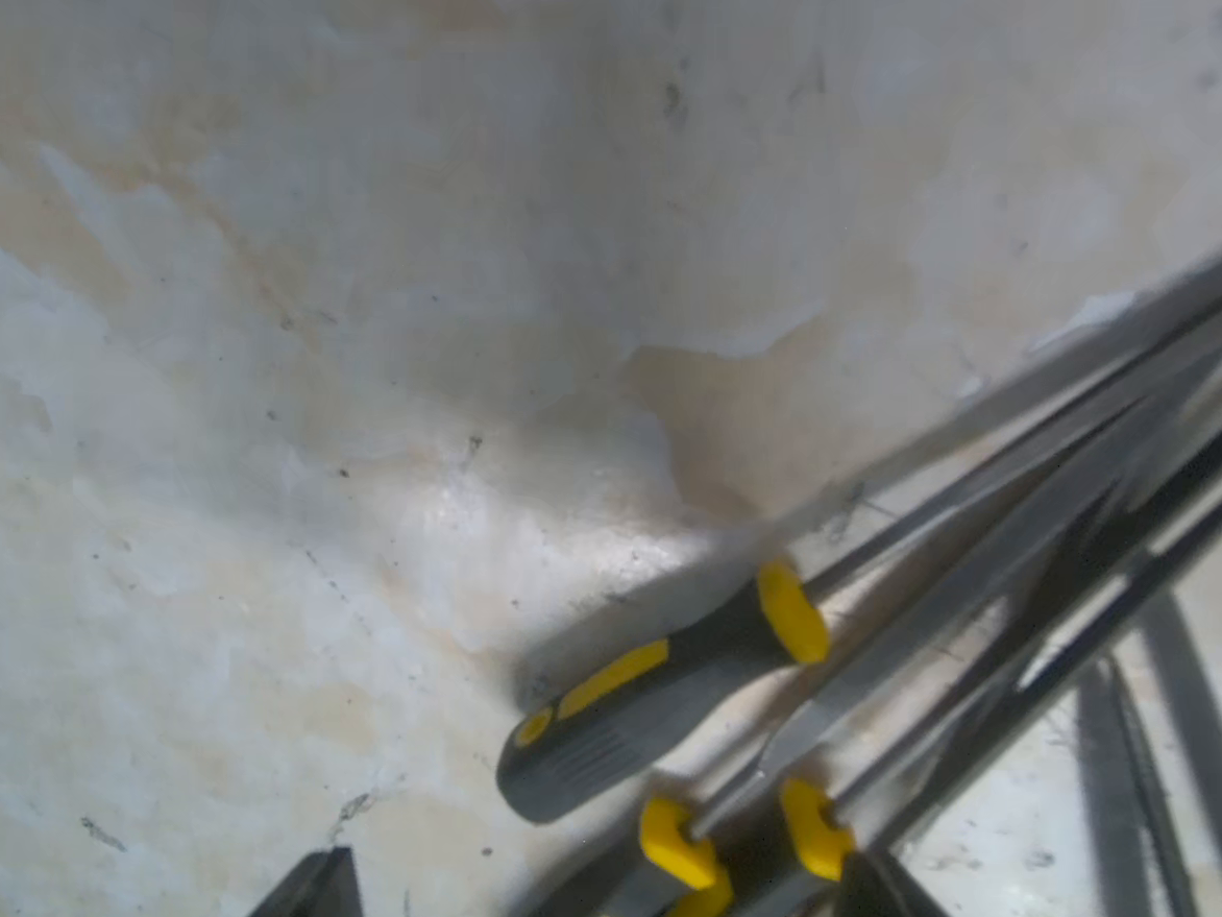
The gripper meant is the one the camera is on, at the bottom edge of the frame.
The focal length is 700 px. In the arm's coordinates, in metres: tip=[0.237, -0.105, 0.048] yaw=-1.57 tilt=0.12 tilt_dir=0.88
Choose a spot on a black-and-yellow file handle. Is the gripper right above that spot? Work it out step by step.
Black-and-yellow file handle: at (581, 744)
Going straight down, the gripper lands at: (626, 755)
Error right in the image ≈ -0.007 m
Error up in the image ≈ 0.002 m
Image right, in the arm's axes = (cos(yaw), sin(yaw)) = (cos(-1.57), sin(-1.57)) = (0.001, -1.000)
Image up, in the arm's axes = (-sin(yaw), cos(yaw)) = (1.000, 0.001)
Move = error right × image right + error up × image up = -0.007 × (0.001, -1.000) + 0.002 × (1.000, 0.001) = (0.002, 0.007) m
New position = tip + move = (0.237, -0.105) + (0.002, 0.007) = (0.239, -0.098) m
Distance to move = √(0.002² + 0.007²) = 0.007 m
Lined up (within 0.02 m)? 0.007 < 0.02, so yes
